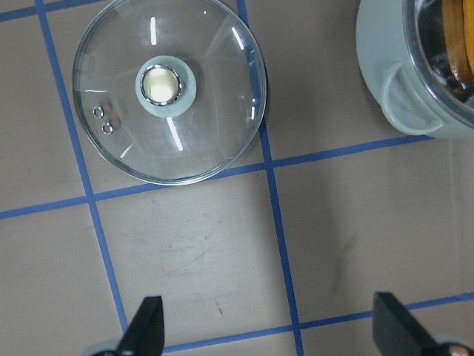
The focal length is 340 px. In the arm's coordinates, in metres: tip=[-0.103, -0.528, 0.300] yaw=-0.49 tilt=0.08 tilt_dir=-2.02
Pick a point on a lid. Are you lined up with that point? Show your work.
Lid: pixel (170, 76)
Spot straight below the gripper: (247, 180)
Gap right in the image ≈ -0.088 m
Gap up in the image ≈ 0.129 m
Image right, in the arm's axes = (cos(yaw), sin(yaw)) = (cos(-0.49), sin(-0.49)) = (0.882, -0.471)
Image up, in the arm's axes = (-sin(yaw), cos(yaw)) = (0.471, 0.882)
Move = gap right · image right + gap up · image up = -0.088 · (0.882, -0.471) + 0.129 · (0.471, 0.882) = (-0.017, 0.155) m
Goal = tip + move = (-0.103, -0.528) + (-0.017, 0.155) = (-0.120, -0.373) m
Length of the move = √((-0.017)² + 0.155²) = 0.156 m
Lined up (within 0.02 m)? 0.156 ≥ 0.02, so no
